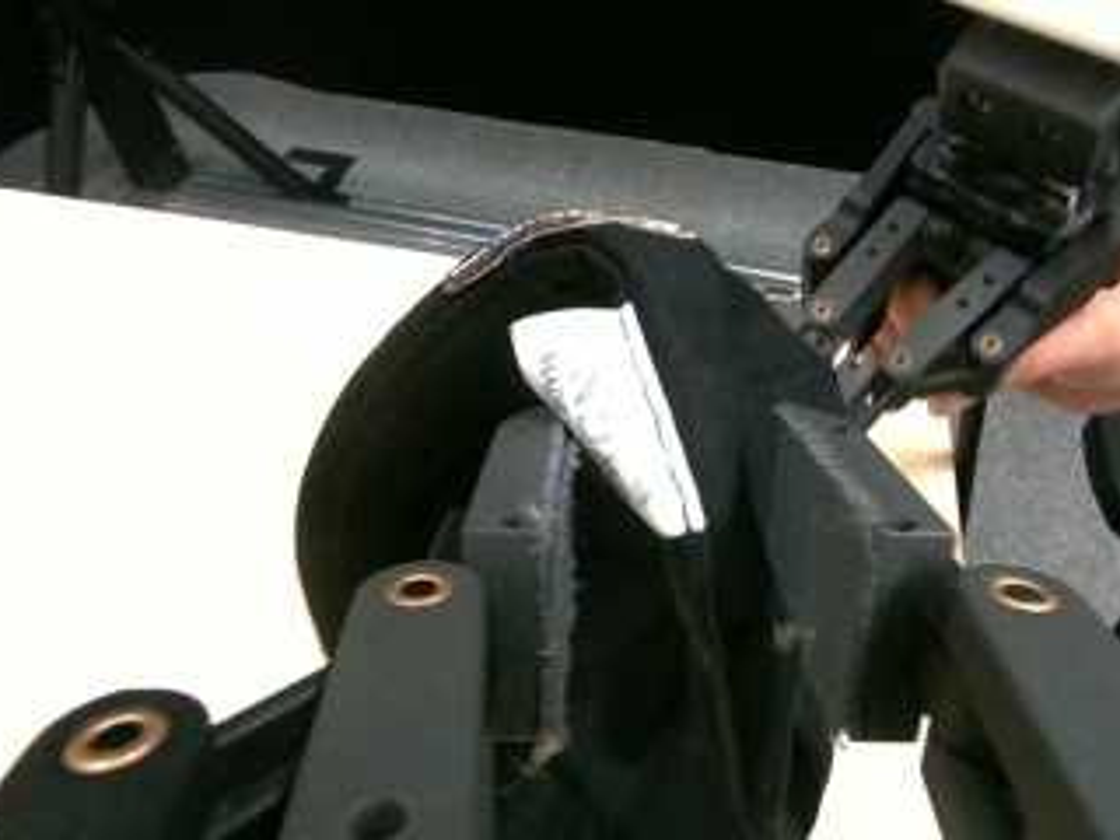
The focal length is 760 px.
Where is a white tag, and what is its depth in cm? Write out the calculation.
Location: (582, 355)
Edge pixels: (567, 311), (640, 515)
Span in the image = √((640 - 567)² + (515 - 311)²) = 217 px
Actual span ≈ 2.7 cm
Distance = focal length · actual span / span in the image = 760 · 2.7 / 217 = 9.5 cm
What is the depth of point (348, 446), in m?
0.12
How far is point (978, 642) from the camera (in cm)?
6.5
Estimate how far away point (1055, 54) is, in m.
0.19
